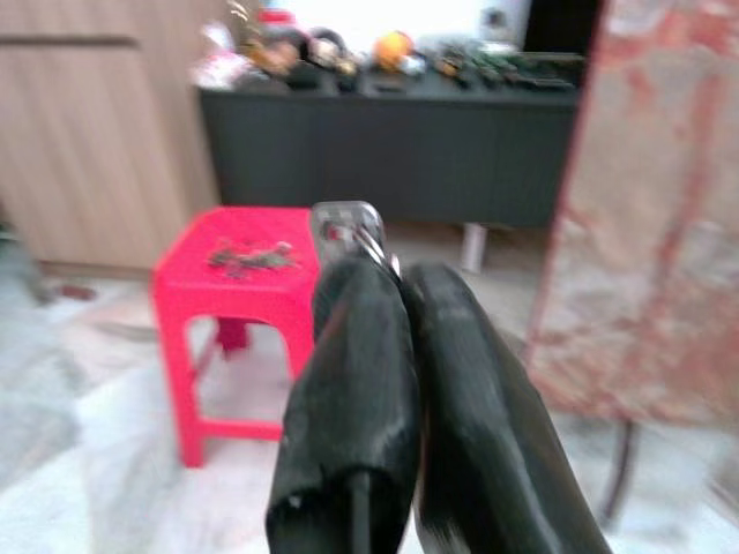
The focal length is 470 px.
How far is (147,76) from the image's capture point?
102.9 centimetres

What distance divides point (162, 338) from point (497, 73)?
106.9 centimetres

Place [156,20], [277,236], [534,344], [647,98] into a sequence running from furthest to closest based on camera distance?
[156,20]
[277,236]
[534,344]
[647,98]

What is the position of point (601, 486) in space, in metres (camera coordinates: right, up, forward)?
(0.437, -0.415, 0.871)

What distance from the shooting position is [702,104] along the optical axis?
1.680 feet

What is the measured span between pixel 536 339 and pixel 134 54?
1002 millimetres

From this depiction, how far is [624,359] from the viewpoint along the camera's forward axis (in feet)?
2.195

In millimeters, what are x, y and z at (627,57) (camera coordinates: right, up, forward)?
(280, 230, 503)

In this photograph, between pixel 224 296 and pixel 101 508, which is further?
pixel 101 508

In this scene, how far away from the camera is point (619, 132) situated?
53.8 centimetres

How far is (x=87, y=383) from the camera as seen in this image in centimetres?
110.1

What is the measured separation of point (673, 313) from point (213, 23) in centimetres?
128.8

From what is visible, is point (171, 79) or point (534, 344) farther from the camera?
point (171, 79)

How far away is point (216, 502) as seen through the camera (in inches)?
33.69

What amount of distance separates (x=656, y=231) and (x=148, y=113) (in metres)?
1.060

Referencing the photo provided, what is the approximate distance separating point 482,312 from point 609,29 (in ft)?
1.800

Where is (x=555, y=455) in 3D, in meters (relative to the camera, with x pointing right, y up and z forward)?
(0.025, -0.025, 0.062)

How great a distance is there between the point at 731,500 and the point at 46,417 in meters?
1.377

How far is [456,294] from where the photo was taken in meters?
0.076

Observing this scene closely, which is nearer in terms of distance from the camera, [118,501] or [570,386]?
[570,386]

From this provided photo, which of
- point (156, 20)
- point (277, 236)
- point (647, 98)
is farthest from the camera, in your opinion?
point (156, 20)

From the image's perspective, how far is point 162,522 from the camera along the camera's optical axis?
0.820 metres

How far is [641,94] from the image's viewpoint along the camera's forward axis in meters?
0.517
